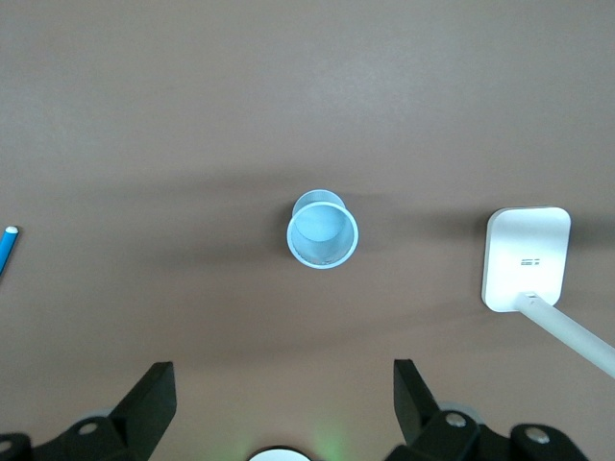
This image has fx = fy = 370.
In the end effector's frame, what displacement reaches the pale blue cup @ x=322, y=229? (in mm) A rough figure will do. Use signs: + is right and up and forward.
33, 18, 398
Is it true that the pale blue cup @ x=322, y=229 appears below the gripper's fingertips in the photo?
no
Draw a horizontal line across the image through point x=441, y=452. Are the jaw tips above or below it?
above
